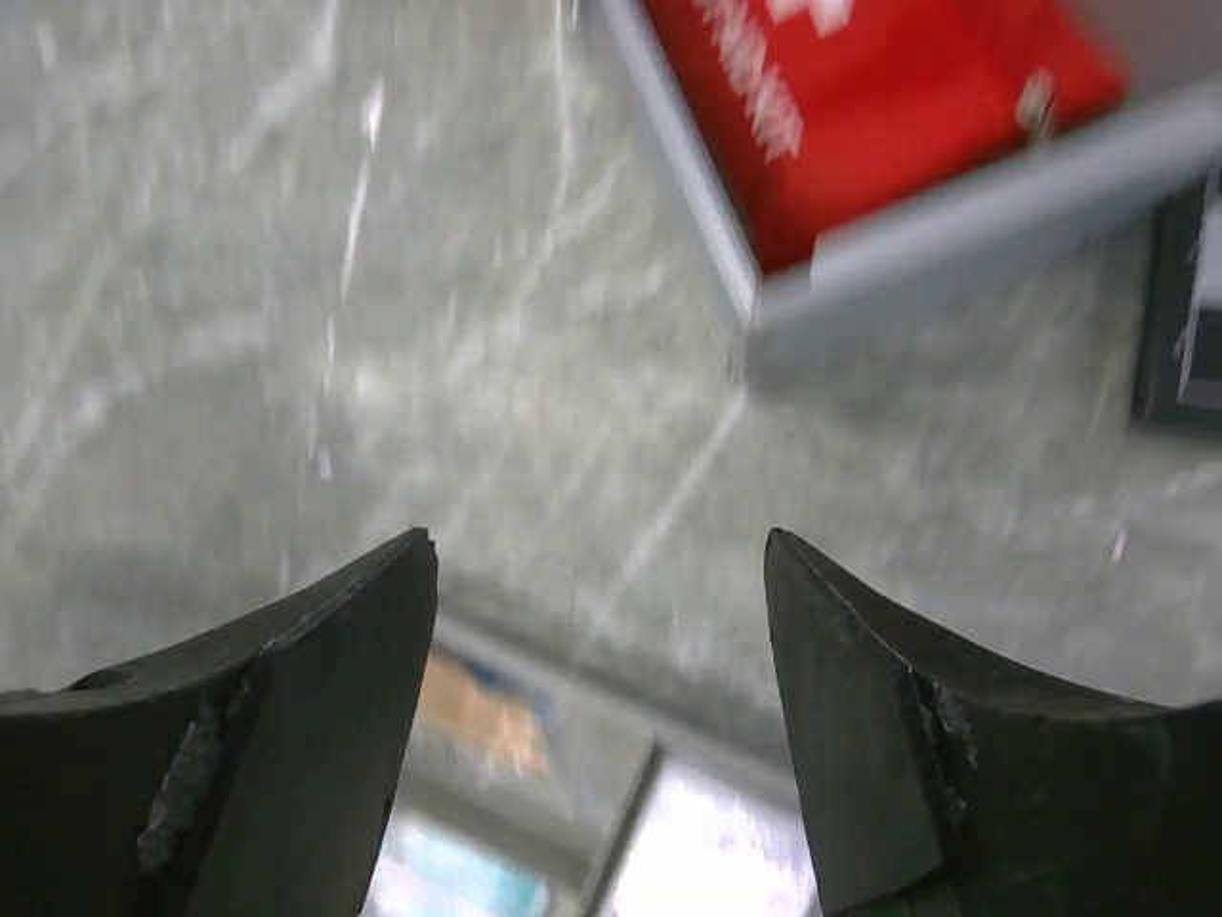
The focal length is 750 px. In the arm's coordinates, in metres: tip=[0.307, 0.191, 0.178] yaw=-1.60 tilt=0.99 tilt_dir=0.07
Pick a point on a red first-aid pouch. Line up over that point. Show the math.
Red first-aid pouch: at (829, 125)
Going straight down, the gripper lands at: (676, 541)
Gap right in the picture ≈ 0.061 m
Gap up in the picture ≈ 0.151 m
Picture right, in the arm's axes = (cos(yaw), sin(yaw)) = (cos(-1.60), sin(-1.60)) = (-0.029, -1.000)
Picture up, in the arm's axes = (-sin(yaw), cos(yaw)) = (1.000, -0.029)
Move = gap right * picture right + gap up * picture up = 0.061 * (-0.029, -1.000) + 0.151 * (1.000, -0.029) = (0.149, -0.065) m
New position = tip + move = (0.307, 0.191) + (0.149, -0.065) = (0.456, 0.126) m
Length of the move = sqrt(0.149^2 + (-0.065)^2) = 0.163 m
Lined up to begin with (within 0.02 m)? 0.163 >= 0.02, so no
